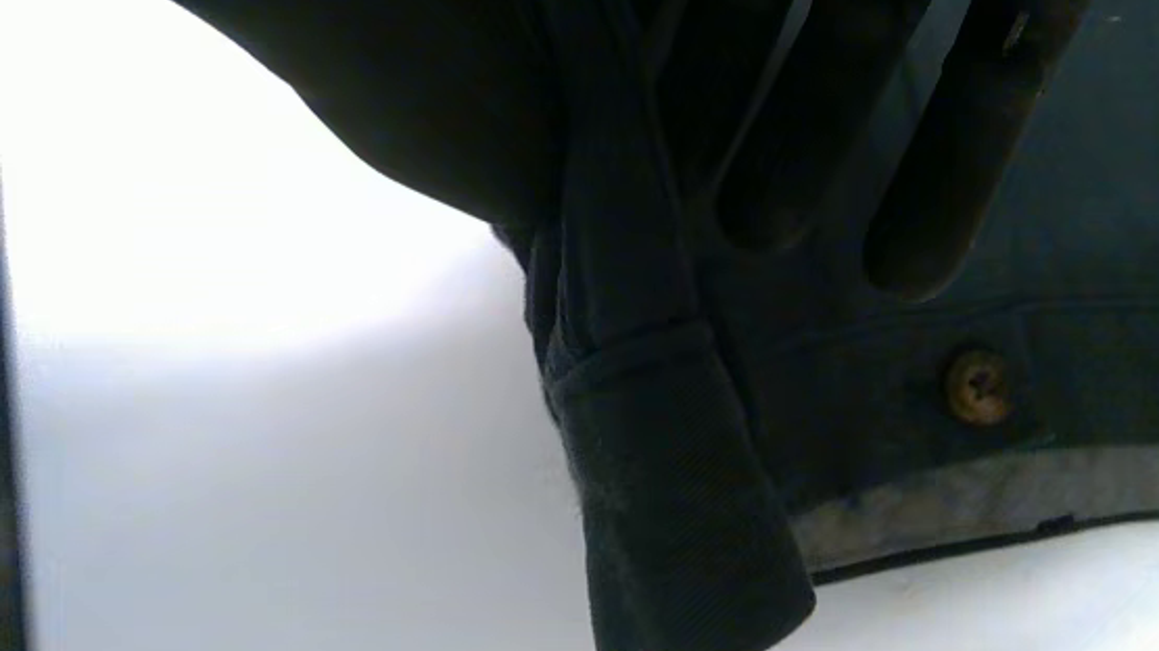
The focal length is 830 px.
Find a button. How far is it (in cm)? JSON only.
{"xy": [976, 387], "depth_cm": 21.4}
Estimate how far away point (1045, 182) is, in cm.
22.5
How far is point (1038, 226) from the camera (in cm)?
22.2
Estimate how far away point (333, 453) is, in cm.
21.3
